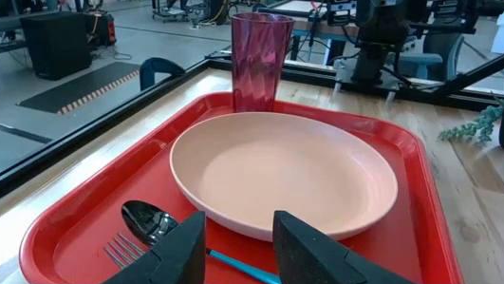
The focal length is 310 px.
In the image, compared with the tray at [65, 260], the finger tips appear higher.
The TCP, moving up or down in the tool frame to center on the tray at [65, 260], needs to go 107mm down.
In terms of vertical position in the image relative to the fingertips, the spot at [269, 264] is further down.
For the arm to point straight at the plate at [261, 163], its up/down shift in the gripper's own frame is 69mm down.
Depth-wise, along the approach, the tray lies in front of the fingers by 127mm.
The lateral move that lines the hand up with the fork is 92mm left.
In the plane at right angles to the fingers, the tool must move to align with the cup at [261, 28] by 49mm right and 95mm up.
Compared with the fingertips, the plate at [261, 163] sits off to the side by 48mm right.
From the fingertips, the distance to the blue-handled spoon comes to 185mm.
